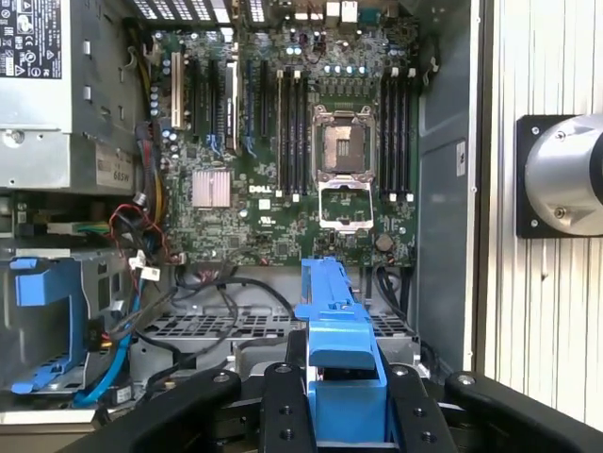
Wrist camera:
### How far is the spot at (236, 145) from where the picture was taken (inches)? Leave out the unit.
15.2

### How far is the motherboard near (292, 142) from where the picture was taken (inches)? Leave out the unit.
17.8

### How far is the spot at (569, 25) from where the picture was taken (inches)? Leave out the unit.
19.1

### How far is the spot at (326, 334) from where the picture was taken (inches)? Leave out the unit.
4.6

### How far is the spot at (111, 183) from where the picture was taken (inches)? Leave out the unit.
14.7

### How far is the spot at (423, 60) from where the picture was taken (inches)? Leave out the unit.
17.2

